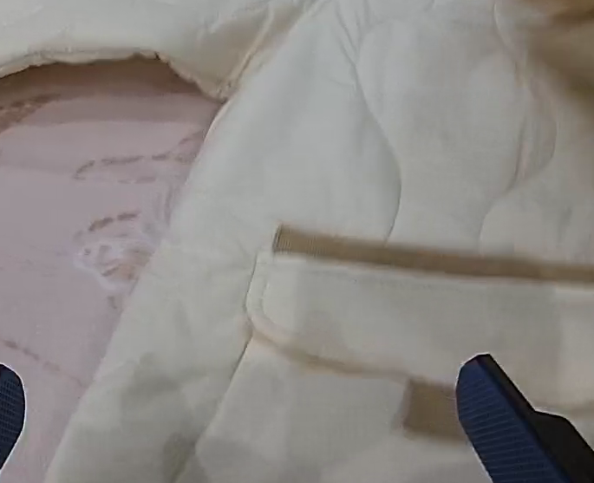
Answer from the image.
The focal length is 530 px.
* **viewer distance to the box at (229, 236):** Not found.
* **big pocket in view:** Yes.
